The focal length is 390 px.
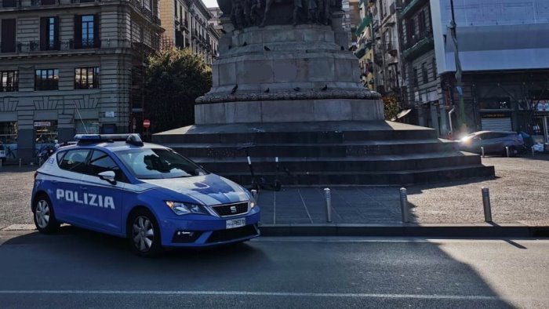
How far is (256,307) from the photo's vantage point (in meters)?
3.91

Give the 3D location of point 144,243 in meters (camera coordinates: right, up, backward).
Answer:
(-1.89, -1.29, -5.60)

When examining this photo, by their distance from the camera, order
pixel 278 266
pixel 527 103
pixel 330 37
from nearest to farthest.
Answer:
pixel 278 266, pixel 330 37, pixel 527 103

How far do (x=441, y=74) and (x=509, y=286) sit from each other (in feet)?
113

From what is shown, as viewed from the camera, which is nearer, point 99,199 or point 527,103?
point 99,199

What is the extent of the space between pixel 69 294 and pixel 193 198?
6.02 feet

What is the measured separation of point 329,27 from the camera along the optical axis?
17.2 meters

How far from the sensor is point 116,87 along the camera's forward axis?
37844 mm

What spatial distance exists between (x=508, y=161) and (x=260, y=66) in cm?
1428

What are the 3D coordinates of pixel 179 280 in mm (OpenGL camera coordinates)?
(-1160, -1545, -4727)

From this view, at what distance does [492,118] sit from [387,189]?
28965mm

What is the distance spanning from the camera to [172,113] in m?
35.2

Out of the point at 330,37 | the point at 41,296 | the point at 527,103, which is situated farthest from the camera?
the point at 527,103

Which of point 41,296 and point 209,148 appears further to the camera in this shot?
point 209,148

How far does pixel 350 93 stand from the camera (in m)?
15.1

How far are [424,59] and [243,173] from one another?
35.6m

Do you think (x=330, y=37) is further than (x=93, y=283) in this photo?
Yes

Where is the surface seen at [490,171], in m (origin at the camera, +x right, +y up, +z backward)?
(7.51, -0.59, -13.38)

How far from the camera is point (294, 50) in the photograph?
52.1 ft

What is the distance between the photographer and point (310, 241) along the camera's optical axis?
659 centimetres

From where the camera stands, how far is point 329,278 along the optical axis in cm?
476

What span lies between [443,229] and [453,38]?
25.9m

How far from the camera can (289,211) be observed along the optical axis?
331 inches
